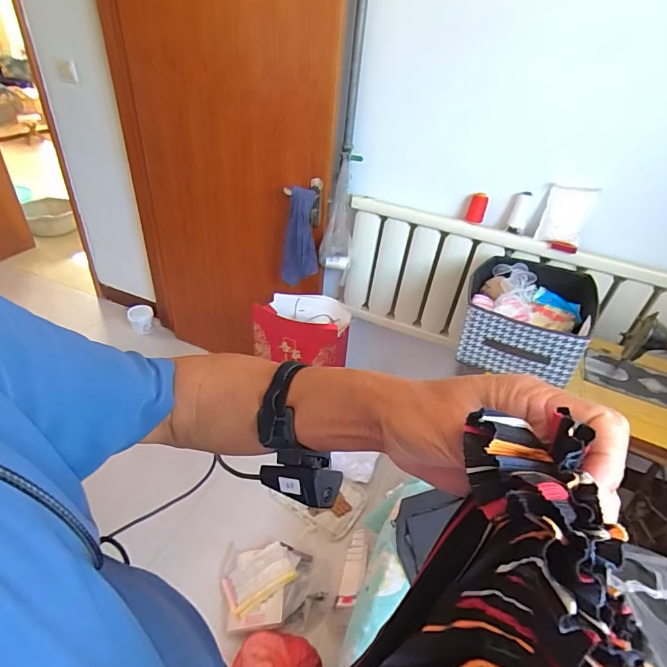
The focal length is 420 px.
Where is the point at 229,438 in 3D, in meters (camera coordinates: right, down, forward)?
(-0.089, 0.090, 0.356)

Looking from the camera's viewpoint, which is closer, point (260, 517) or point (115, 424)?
point (115, 424)

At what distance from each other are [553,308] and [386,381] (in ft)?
3.839

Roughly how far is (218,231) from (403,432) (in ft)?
6.357

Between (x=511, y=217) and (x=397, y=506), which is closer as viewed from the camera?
(x=397, y=506)

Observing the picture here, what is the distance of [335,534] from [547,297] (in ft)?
3.573

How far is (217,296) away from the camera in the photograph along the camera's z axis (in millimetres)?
2247

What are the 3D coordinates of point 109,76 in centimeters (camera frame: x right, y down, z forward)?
(-100.0, -114.7, 185.7)

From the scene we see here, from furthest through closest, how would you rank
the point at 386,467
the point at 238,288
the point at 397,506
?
the point at 238,288, the point at 386,467, the point at 397,506

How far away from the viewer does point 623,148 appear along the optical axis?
1.152 meters

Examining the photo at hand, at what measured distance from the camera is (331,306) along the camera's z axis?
1.722 m

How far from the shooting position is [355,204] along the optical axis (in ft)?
4.951

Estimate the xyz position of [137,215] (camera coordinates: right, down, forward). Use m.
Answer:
(-1.039, -0.629, 2.212)

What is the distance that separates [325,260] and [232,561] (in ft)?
3.683

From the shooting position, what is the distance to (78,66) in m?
1.738

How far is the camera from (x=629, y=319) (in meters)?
1.387

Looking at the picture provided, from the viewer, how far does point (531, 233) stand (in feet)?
4.748

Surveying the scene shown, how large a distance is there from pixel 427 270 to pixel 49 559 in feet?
4.870

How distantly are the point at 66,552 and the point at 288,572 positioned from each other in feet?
4.115

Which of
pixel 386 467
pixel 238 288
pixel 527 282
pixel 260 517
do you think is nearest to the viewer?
pixel 527 282

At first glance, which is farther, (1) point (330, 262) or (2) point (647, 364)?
(1) point (330, 262)

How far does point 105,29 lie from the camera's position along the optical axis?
1736 mm

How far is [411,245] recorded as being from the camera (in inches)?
61.01
